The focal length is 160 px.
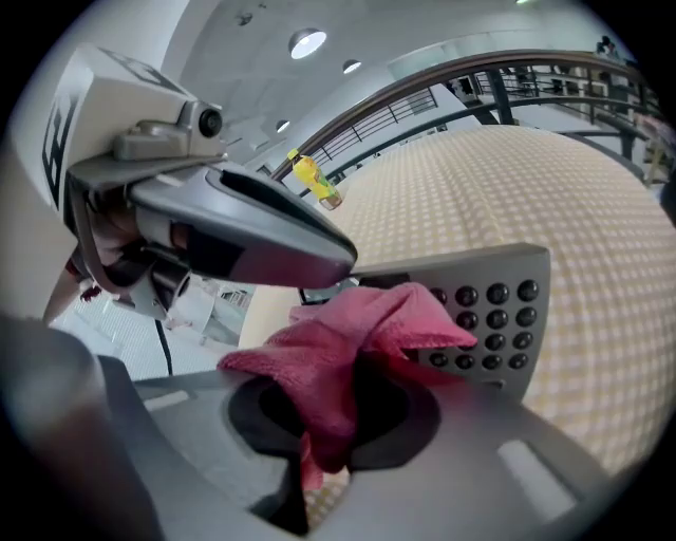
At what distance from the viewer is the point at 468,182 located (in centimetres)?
22.1

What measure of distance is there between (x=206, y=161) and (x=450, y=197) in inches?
12.78

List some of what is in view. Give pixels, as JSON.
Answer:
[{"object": "bunched pink cloth", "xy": [359, 339]}]

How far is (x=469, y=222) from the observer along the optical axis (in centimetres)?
18.4

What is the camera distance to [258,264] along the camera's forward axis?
61mm

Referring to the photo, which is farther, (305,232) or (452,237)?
(452,237)

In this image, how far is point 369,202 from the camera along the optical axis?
15.55 inches

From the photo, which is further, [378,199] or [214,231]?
[378,199]

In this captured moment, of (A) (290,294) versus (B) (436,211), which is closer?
(B) (436,211)

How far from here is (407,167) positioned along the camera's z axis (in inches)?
15.30

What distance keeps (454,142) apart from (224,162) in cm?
56.4

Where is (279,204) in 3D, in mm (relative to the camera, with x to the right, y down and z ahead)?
(-34, -37, 84)

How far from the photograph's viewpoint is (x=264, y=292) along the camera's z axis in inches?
19.85

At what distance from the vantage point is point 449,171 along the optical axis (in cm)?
26.9

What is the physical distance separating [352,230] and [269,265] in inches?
12.34

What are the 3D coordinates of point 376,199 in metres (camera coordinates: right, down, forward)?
(0.097, -0.180, 0.382)

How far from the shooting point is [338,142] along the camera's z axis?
5.237 meters
